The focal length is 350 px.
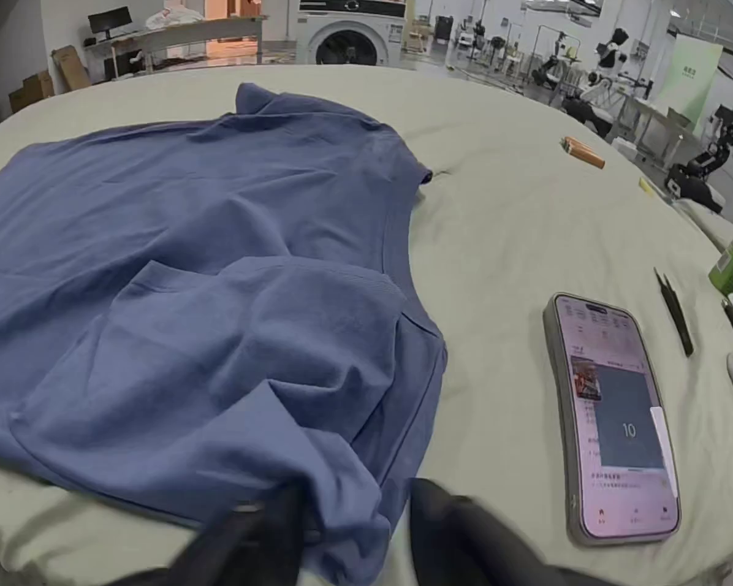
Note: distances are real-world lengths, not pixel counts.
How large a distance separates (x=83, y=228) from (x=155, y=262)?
137 millimetres

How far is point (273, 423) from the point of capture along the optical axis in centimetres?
10.8

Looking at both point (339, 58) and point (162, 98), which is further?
point (339, 58)

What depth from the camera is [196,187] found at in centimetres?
30.2

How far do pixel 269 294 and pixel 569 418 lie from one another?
0.175 metres

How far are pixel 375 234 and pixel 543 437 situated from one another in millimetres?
176

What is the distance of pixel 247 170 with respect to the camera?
1.081 feet

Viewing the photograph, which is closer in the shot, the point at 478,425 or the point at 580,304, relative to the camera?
the point at 478,425

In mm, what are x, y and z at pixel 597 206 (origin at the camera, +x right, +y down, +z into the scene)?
(302, -121, 388)

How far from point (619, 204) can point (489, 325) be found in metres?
0.391

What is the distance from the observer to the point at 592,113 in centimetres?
354.5

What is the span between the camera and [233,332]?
0.520 ft

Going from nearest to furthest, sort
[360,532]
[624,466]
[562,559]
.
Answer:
[360,532], [562,559], [624,466]

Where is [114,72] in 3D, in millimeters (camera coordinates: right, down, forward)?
(-4002, -3724, 3965)

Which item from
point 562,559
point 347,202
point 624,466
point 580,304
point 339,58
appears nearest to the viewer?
point 562,559

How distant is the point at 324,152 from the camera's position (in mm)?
365

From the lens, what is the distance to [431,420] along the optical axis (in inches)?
6.06

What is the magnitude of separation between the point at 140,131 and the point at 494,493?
1.844 feet

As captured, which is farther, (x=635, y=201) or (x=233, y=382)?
(x=635, y=201)

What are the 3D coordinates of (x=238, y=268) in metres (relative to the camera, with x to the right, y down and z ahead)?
(-0.073, -0.015, 0.191)

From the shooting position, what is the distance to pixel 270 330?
154 millimetres

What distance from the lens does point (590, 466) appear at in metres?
0.141

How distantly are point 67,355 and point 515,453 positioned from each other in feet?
0.867
